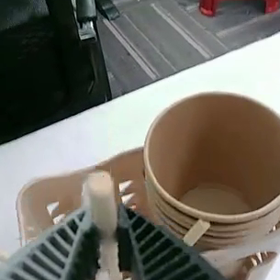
- depth offset the spot at <79, 134> relative to the spot at <188, 225>: 26 cm.
- depth offset the spot at <264, 9> relative to the spot at <267, 80>: 129 cm.
- depth offset the spot at <118, 77> relative to the spot at <8, 184>: 117 cm.
- camera range to the spot at <60, 143>: 47 cm.
- the spot at <60, 143> to the spot at <267, 80> dist: 25 cm.
